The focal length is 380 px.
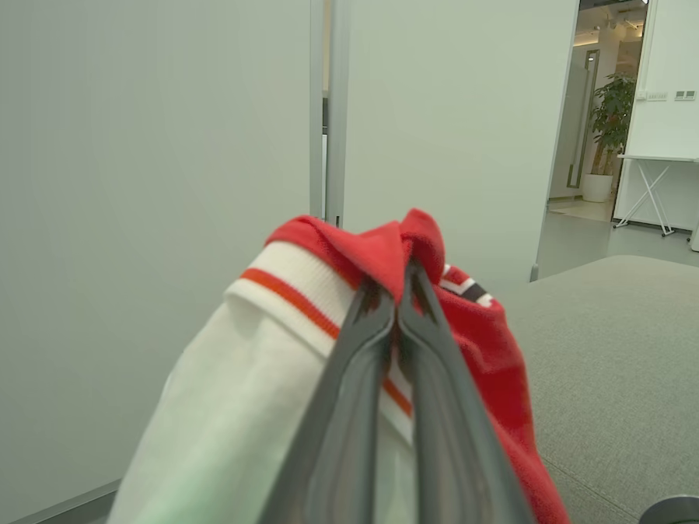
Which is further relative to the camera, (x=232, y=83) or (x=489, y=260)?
(x=489, y=260)

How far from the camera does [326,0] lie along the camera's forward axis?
65.0cm

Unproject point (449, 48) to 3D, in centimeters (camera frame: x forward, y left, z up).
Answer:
(84.0, -23.0, 49.1)

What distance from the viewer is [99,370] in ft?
1.974

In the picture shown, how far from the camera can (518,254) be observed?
1.273 m

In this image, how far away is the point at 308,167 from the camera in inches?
28.51

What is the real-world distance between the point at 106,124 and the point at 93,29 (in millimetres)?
117

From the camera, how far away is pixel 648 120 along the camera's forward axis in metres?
2.939

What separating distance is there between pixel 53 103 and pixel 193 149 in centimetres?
17.5

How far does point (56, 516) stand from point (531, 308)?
0.880 meters

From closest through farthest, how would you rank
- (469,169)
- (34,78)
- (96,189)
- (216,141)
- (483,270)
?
(34,78) < (96,189) < (216,141) < (469,169) < (483,270)

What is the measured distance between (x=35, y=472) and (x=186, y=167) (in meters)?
0.503

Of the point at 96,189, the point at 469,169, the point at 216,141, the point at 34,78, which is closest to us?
the point at 34,78

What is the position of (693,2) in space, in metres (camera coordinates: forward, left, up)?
(2.510, -2.631, 1.993)

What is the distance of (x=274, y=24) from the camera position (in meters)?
0.609

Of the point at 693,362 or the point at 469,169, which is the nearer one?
the point at 693,362

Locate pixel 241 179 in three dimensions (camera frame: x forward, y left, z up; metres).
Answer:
(0.656, 0.181, 0.140)

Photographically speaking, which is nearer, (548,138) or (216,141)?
(216,141)

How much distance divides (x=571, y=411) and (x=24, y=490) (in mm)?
767

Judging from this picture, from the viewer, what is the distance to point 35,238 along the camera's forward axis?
51.3cm

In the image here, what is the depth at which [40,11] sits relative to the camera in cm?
44.8

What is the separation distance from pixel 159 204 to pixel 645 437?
27.19 inches

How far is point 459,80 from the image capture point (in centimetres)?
88.7
